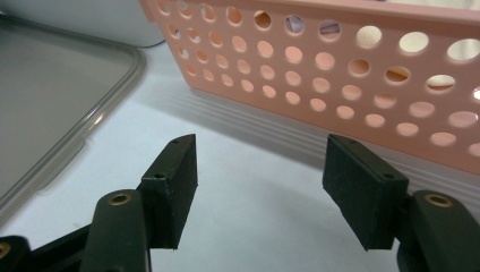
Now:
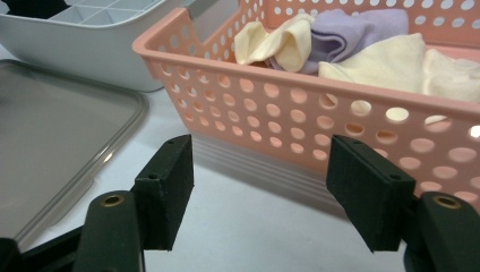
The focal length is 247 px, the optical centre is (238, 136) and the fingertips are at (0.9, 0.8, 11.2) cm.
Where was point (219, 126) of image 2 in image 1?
[225, 81]
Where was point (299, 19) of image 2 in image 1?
out of view
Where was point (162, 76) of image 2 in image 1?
[159, 17]
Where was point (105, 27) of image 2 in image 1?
out of view
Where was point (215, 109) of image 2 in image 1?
[222, 59]
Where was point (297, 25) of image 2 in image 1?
out of view
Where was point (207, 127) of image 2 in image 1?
[212, 83]
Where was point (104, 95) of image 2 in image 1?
[96, 51]
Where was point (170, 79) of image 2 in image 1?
[168, 21]
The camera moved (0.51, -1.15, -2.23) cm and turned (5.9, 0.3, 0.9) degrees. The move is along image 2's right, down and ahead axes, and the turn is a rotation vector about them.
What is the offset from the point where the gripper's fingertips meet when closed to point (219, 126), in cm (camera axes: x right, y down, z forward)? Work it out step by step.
In image 1: (225, 81)
Lens distortion: small
With the camera's turn undone = (225, 81) rotated by (-5.9, -0.3, -0.9) degrees = (223, 107)
Shift in y = 107 − 126 = -19 px
Pixels from centre = 107 − 136 = -29 px
Depth = (focal length × move down − pixels from centre × move ahead) / shift = (247 × (-1.15) − (-29) × (-2.23)) / (-19) = (-284.05 − 64.67) / (-19) = -348.72 / (-19) = 18.4 cm
Right of the camera = (x − centre x) × depth / focal length = (219 − 238) × 18.4 / 247 = -1.4 cm
Down from the camera = (y − centre y) × depth / focal length = (126 − 136) × 18.4 / 247 = -0.7 cm
From the fingertips = (right, down, depth) − fingertips = (-1.4, -0.7, 18.4) − (0.9, 0.8, 11.2) = (-2.3, -1.5, 7.2) cm
Would closing now pinch that exact spot? no
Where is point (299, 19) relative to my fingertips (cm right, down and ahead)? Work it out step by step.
In image 1: out of view, so can't triangulate
Depth by eye ≈ 21.5 cm
Right of the camera = (x − centre x) × depth / focal length = (299 − 238) × 21.5 / 247 = 5.3 cm
Down from the camera = (y − centre y) × depth / focal length = (19 − 136) × 21.5 / 247 = -10.2 cm
From the fingertips = (right, down, depth) − fingertips = (5.3, -10.2, 21.5) − (0.9, 0.8, 11.2) = (4.4, -11.0, 10.3) cm
Would closing now pinch that exact spot? no
